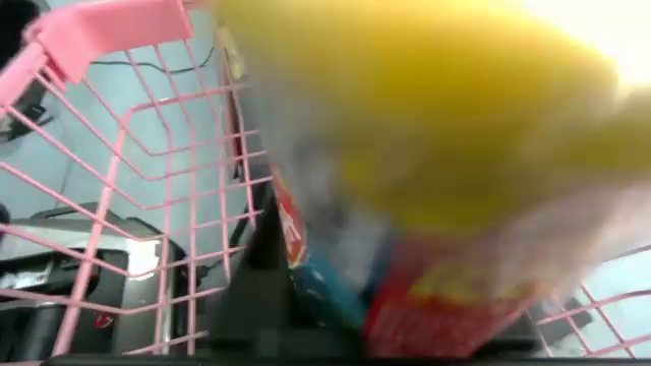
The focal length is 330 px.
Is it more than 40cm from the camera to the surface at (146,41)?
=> no
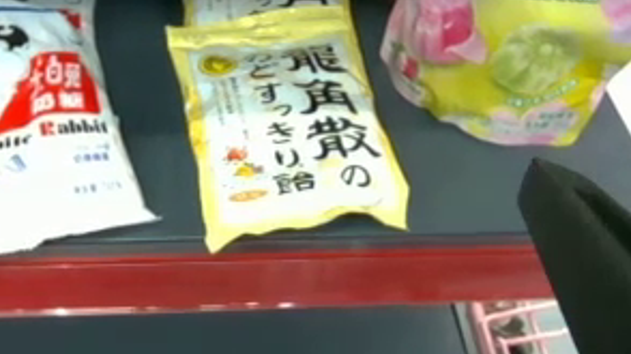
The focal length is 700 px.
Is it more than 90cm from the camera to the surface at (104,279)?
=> no
